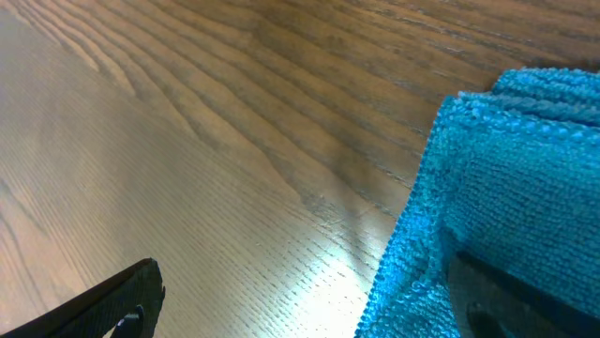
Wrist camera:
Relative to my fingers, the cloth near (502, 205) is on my right.
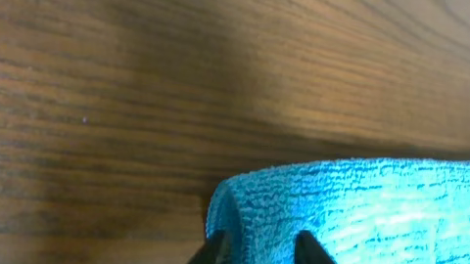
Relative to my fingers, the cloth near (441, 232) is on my right.
